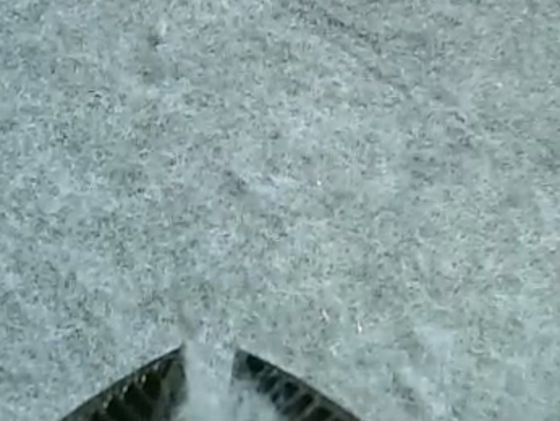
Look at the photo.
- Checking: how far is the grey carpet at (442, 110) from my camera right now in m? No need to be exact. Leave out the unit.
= 0.21
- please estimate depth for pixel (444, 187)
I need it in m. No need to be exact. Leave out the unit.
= 0.20
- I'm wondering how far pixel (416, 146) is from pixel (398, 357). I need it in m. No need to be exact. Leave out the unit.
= 0.06
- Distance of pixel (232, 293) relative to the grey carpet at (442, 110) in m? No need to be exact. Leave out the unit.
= 0.08
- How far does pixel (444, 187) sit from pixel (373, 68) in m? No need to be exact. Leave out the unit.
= 0.04
